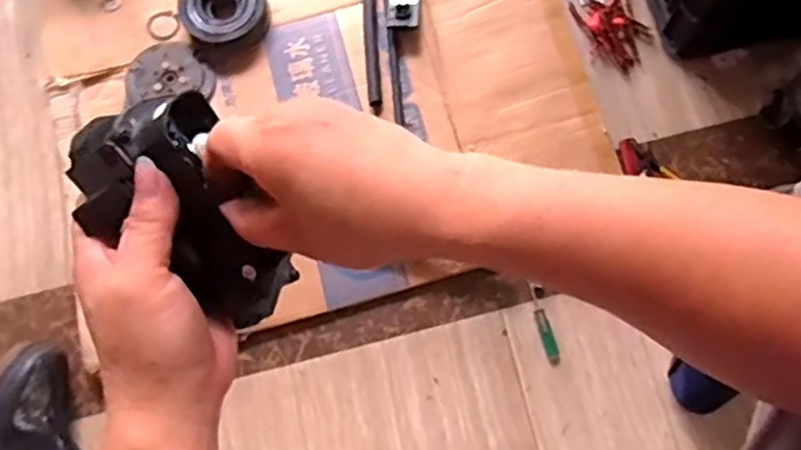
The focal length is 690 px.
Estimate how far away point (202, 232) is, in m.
0.332
